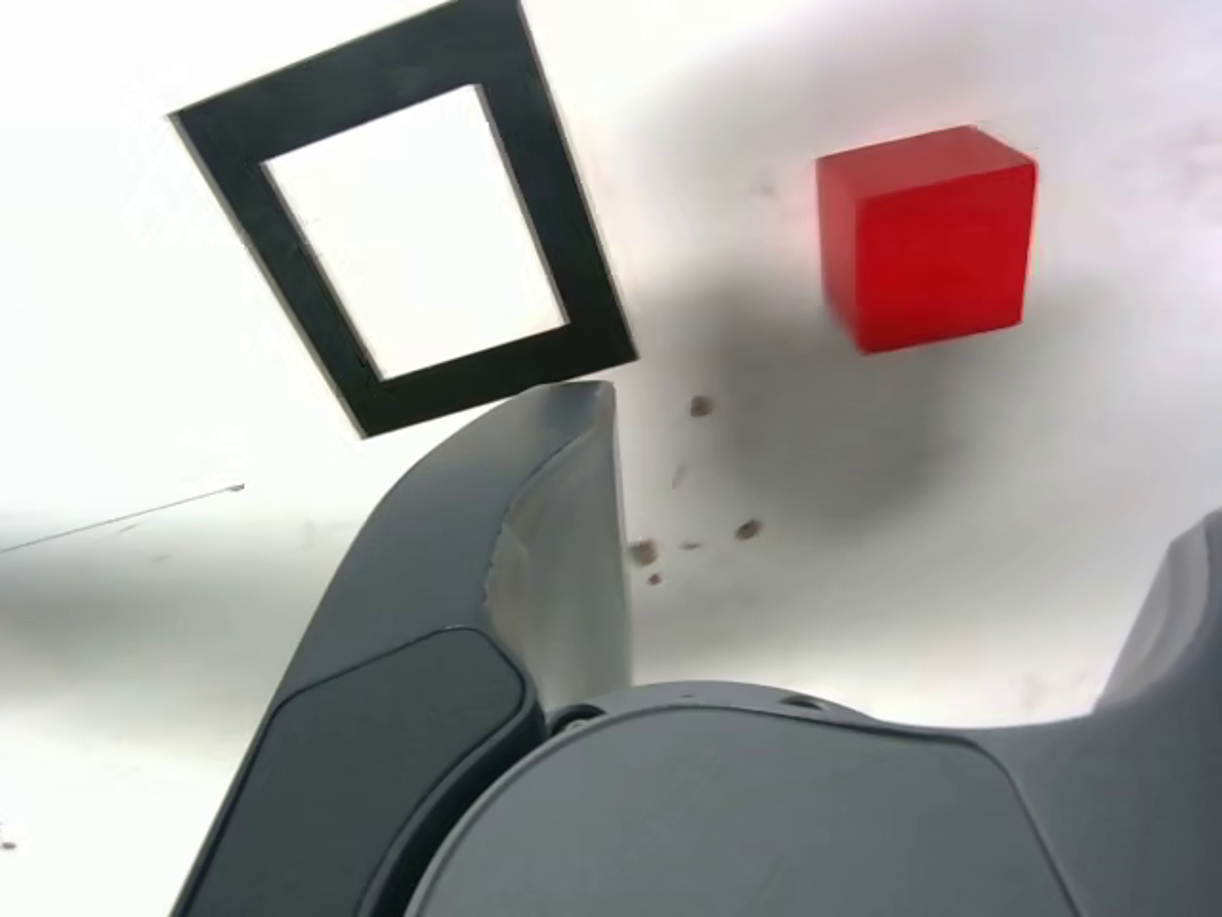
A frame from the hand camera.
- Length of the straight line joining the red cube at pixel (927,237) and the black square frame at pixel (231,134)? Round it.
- 7in
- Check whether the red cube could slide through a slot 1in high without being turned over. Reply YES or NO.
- NO
